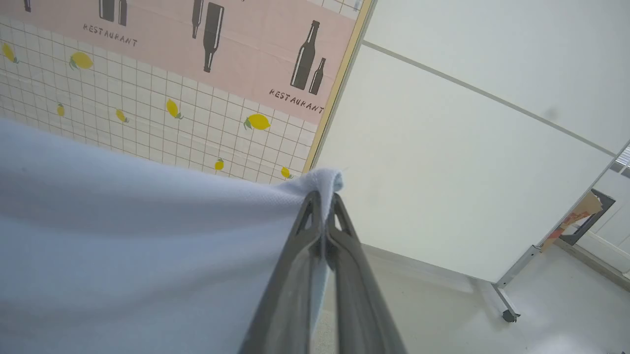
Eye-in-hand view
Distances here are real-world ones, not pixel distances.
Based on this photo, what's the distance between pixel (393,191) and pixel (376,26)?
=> Approx. 0.634m.
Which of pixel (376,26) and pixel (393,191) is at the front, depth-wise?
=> Pixel (376,26).
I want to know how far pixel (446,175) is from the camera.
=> Approx. 1.006m.
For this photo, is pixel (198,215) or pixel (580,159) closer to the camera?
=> Pixel (198,215).
